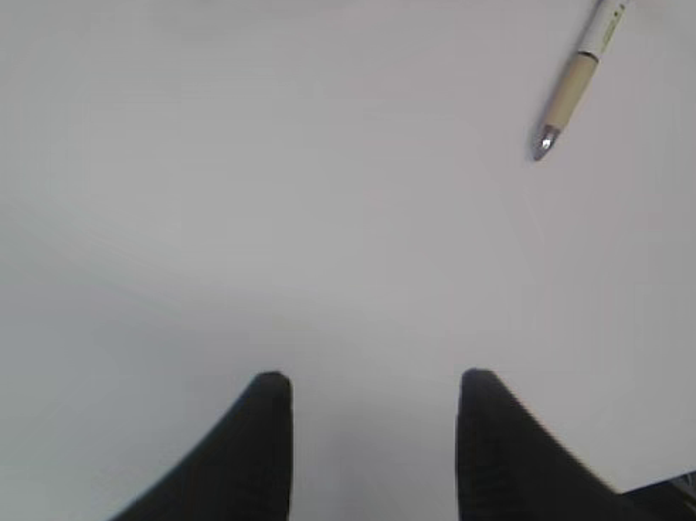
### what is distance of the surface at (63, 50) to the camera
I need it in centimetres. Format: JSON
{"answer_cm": 30.0}

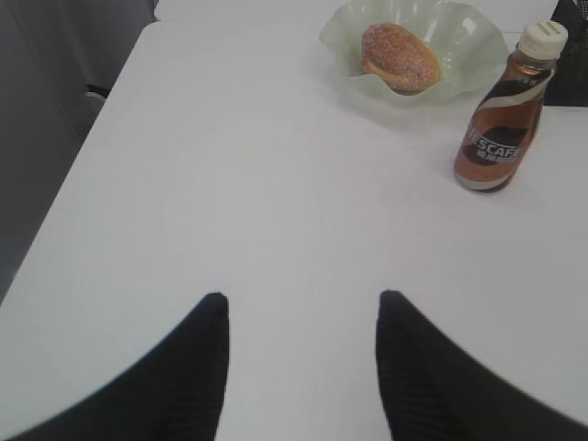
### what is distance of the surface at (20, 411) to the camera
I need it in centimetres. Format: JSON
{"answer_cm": 33.5}

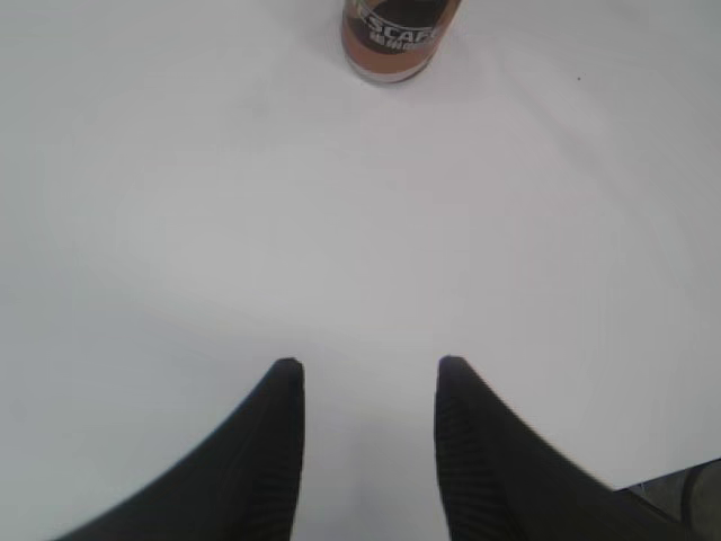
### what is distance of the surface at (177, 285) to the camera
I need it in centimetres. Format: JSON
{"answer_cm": 30.6}

